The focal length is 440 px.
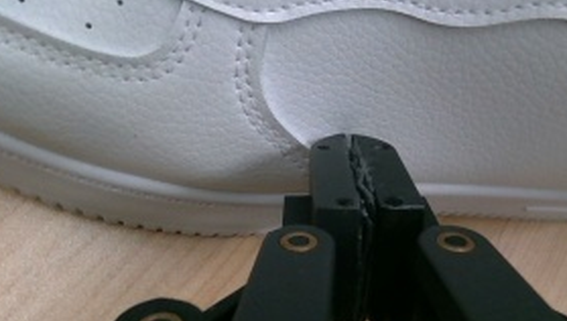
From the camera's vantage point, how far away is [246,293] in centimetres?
6.3

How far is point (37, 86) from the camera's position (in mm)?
109

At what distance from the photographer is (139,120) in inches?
4.54

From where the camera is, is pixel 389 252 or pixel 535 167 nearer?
pixel 389 252

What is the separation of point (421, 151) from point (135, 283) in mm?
87

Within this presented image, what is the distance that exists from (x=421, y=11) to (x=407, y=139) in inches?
1.40

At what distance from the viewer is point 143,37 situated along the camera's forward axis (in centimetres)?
10.9

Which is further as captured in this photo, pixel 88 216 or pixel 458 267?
pixel 88 216

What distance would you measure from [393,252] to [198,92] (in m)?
0.065

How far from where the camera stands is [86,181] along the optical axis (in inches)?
4.69

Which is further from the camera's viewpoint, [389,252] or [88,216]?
[88,216]

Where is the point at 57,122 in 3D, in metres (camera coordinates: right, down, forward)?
(-0.057, -0.009, 0.113)

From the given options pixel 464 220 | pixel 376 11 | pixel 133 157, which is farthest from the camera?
pixel 464 220

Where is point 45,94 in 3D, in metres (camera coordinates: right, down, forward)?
(-0.058, -0.016, 0.110)

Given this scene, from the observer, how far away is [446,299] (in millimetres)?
62

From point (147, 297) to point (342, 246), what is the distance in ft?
0.217

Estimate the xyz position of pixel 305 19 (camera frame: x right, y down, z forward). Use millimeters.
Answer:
(5, -30, 95)

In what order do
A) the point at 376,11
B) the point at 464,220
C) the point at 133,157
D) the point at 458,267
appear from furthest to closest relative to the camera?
the point at 464,220, the point at 133,157, the point at 376,11, the point at 458,267

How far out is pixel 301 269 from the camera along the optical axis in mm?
67

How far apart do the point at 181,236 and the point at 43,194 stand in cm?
3.8

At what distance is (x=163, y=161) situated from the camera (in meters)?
0.120

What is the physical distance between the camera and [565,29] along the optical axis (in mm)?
96

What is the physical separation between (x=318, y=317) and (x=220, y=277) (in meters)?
0.075
